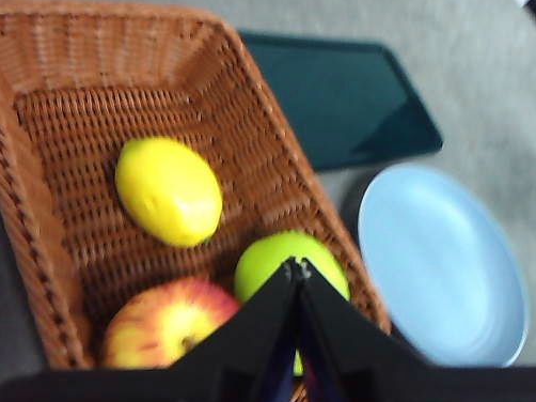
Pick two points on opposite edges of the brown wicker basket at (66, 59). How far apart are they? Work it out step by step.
True span ≈ 19.7 cm
Edges: (4, 222), (290, 130)
Apparent span = √((290 − 4)² + (222 − 130)²) = 300 px
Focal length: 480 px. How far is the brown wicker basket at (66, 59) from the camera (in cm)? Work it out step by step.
Distance from the camera = focal length × true span ÷ apparent span = 480 × 19.7 ÷ 300 = 31.5 cm
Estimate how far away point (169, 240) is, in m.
0.297
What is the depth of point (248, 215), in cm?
37.6
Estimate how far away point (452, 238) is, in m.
0.504
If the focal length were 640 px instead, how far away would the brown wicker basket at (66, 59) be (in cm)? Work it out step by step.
Distance from the camera = focal length × true span ÷ apparent span = 640 × 19.7 ÷ 300 = 42.0 cm
